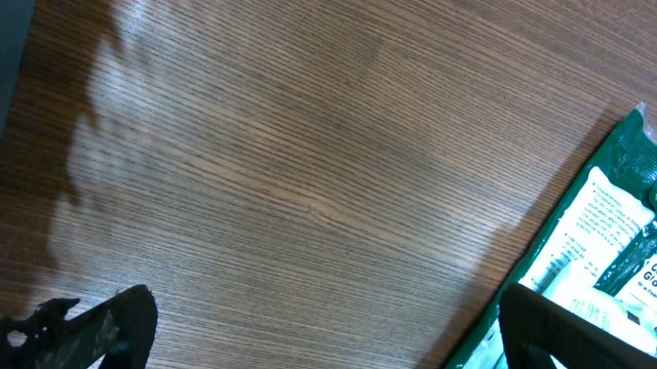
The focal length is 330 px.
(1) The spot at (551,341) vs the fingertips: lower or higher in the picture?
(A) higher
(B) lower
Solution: B
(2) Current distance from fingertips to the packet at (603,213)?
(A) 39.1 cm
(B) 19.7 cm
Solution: B
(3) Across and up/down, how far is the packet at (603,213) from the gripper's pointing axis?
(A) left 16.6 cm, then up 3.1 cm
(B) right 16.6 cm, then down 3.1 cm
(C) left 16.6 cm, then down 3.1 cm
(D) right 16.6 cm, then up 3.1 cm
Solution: B
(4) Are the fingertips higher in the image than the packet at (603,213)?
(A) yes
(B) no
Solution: B
